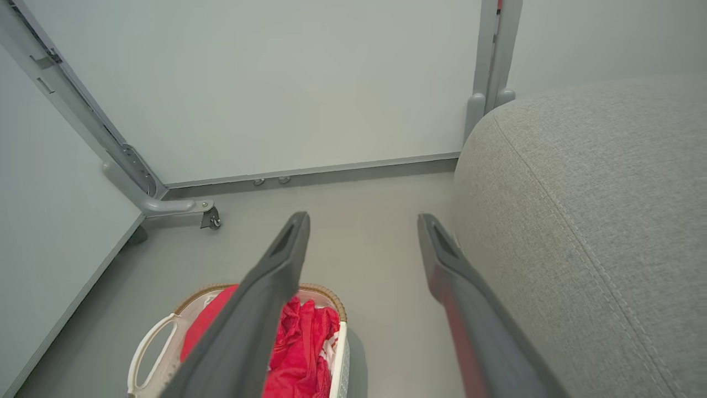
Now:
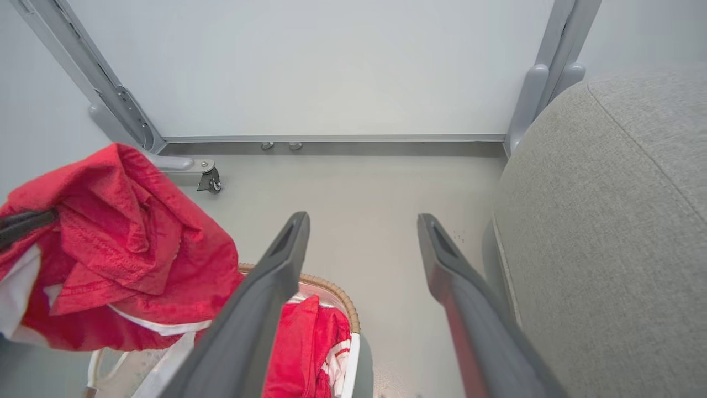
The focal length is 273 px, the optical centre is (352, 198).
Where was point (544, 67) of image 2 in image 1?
[481, 95]
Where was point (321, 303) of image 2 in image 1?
[316, 306]
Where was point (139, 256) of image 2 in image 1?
moved
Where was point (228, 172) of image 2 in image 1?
[227, 209]
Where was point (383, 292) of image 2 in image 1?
[370, 296]
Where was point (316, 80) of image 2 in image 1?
[296, 124]
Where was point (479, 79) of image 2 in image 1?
[430, 110]
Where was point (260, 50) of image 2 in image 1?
[247, 104]
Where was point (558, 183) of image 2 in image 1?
[478, 187]
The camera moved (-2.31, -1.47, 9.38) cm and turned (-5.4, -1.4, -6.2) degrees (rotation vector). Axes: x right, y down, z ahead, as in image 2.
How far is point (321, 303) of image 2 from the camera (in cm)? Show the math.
Same point in image 1: (316, 306)
Lens distortion: small
With the camera's turn undone = (316, 306) rotated by (5.4, 1.4, 6.2) degrees = (314, 273)
Shift in y = 273 - 303 = -30 px
Pixels from centre = 273 - 198 = 75 px
Depth = (focal length * move down - pixels from centre * move ahead) / shift = (273 * (-1.47) - 75 * 9.38) / (-30) = (-401.31 - 703.5) / (-30) = -1104.81 / (-30) = 36.8 cm
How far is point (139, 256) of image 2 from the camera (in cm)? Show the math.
Same point in image 1: it moved, so can't triangulate
Estimated depth ≈ 19.0 cm
